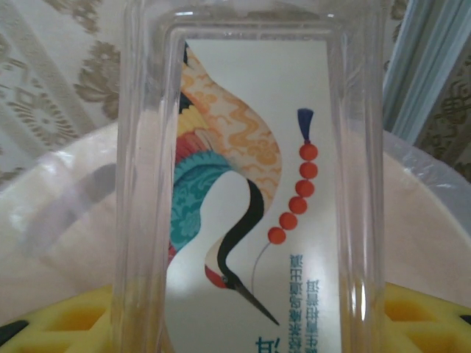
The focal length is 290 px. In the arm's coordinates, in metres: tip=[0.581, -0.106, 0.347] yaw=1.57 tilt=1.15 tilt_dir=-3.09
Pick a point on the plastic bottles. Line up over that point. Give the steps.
Plastic bottles: at (250, 184)
Spot straight below the gripper: (241, 285)
Gap right in the picture ≈ 0.008 m
Gap up in the picture ≈ 0.008 m
Picture right, in the arm's axes = (cos(yaw), sin(yaw)) = (cos(1.57), sin(1.57)) = (0.001, 1.000)
Picture up, in the arm's axes = (-sin(yaw), cos(yaw)) = (-1.000, 0.001)
Move = gap right × picture right + gap up × picture up = 0.008 × (0.001, 1.000) + 0.008 × (-1.000, 0.001) = (-0.008, 0.008) m
Target = tip + move = (0.581, -0.106) + (-0.008, 0.008) = (0.573, -0.098) m
Length of the move = √((-0.008)² + 0.008²) = 0.011 m
Lined up before moving (within 0.02 m)? 0.011 < 0.02, so yes
